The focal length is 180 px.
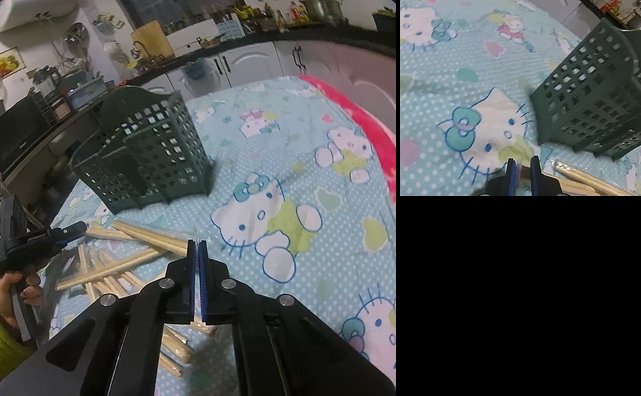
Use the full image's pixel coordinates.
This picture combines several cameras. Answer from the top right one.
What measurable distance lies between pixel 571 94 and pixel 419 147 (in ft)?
0.43

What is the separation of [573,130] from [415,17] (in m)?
0.22

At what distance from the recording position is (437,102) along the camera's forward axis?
129mm

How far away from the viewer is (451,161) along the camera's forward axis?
108 millimetres

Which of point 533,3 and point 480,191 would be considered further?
point 533,3

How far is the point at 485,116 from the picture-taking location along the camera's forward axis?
0.15m

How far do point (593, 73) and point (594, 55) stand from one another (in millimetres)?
18

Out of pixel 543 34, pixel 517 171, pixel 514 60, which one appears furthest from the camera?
pixel 543 34

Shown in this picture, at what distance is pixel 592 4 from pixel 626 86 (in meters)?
1.28

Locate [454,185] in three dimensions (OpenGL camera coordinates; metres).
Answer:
(-0.042, -0.054, -0.099)

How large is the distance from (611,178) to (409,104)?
0.850ft

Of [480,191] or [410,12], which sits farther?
[410,12]

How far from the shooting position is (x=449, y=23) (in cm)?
20.3

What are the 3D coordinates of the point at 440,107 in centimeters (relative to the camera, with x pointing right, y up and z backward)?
(-6.1, -0.6, -12.9)

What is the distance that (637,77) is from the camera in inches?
8.62

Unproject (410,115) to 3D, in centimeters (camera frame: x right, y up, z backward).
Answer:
(-7.6, -1.0, -10.9)

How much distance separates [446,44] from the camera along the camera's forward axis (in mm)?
177

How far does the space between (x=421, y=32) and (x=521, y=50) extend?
15.0cm

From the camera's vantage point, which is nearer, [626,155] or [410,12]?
[410,12]

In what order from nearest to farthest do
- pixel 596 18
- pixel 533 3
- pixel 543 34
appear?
pixel 543 34, pixel 596 18, pixel 533 3

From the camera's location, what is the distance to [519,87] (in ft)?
0.68

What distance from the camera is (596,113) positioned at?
0.15 meters

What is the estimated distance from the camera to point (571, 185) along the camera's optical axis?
0.521 ft
